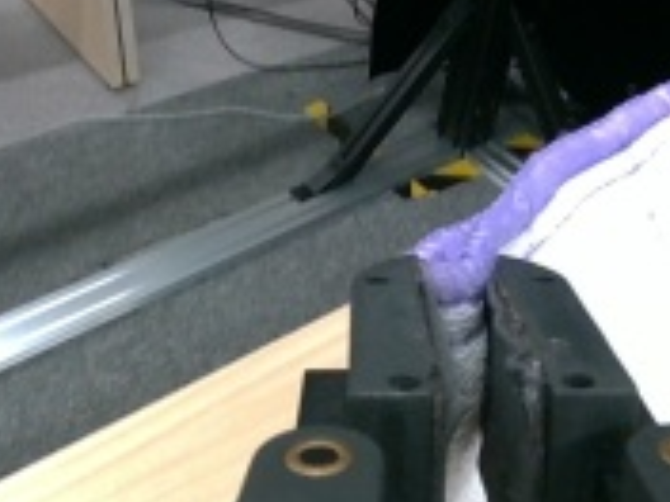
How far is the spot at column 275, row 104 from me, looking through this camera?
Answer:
1615 mm
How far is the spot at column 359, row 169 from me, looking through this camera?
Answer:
1421 mm
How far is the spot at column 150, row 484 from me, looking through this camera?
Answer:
336 mm
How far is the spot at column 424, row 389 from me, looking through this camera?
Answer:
77 mm
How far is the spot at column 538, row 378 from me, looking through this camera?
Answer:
80 mm
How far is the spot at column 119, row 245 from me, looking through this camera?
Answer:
1316 mm
